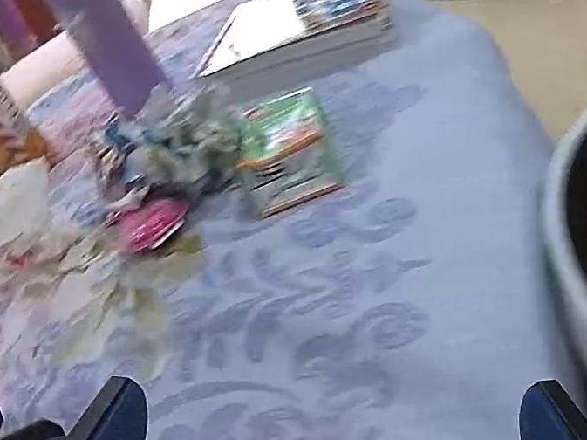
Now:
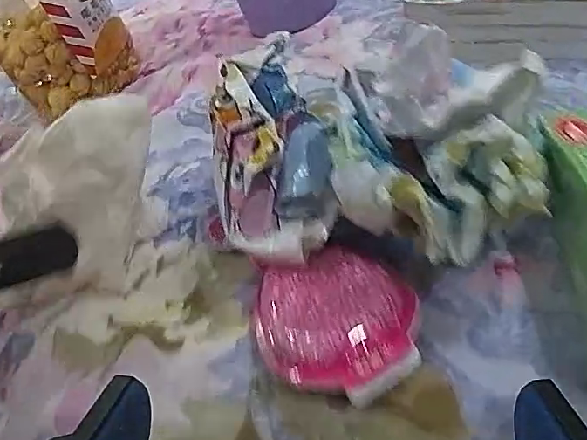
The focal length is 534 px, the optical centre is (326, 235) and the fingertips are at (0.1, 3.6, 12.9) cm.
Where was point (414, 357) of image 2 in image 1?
[180, 224]
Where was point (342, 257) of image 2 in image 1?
[153, 199]
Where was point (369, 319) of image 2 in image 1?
[161, 215]
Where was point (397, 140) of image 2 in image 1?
[165, 139]
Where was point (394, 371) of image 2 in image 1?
[170, 231]
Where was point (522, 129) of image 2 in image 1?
[220, 117]
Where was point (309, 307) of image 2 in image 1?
[138, 221]
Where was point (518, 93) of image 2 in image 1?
[215, 103]
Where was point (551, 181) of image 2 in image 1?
[240, 136]
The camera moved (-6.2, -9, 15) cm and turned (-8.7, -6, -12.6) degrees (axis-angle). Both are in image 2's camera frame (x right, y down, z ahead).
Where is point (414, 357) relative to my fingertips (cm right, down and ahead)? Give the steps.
Match in image 1: (180, 224)
Lens distortion: small
Without the rotation = (180, 224) rotated by (8.7, 6, 12.6) degrees = (251, 118)
Shift in y = 118 - 357 = -239 px
Pixels from centre = 118 - 235 = -117 px
Depth = (focal length · move down - pixels from centre · move ahead) / shift = (534 · (-9) - (-117) · 15) / (-239) = (-4806 - (-1755)) / (-239) = -3051 / (-239) = 12.8 cm
Right of the camera = (x - centre x) · depth / focal length = (414 - 326) · 12.8 / 534 = 2.1 cm
Down from the camera = (y - centre y) · depth / focal length = (357 - 235) · 12.8 / 534 = 2.9 cm
From the fingertips = (right, down, depth) - fingertips = (2.1, 2.9, 12.8) - (0.1, 3.6, 12.9) = (2.0, -0.7, -0.1) cm
Between the fingers? maybe
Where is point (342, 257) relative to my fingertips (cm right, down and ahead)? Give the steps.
Match in image 1: (153, 199)
Lens distortion: small
Without the rotation = (153, 199) rotated by (8.7, 6, 12.6) degrees = (230, 88)
Shift in y = 88 - 257 = -169 px
Pixels from centre = 88 - 235 = -147 px
Depth = (focal length · move down - pixels from centre · move ahead) / shift = (534 · (-9) - (-147) · 15) / (-169) = (-4806 - (-2205)) / (-169) = -2601 / (-169) = 15.4 cm
Right of the camera = (x - centre x) · depth / focal length = (342 - 326) · 15.4 / 534 = 0.5 cm
Down from the camera = (y - centre y) · depth / focal length = (257 - 235) · 15.4 / 534 = 0.6 cm
From the fingertips = (right, down, depth) - fingertips = (0.5, 0.6, 15.4) - (0.1, 3.6, 12.9) = (0.4, -3.0, 2.5) cm
Between the fingers? no
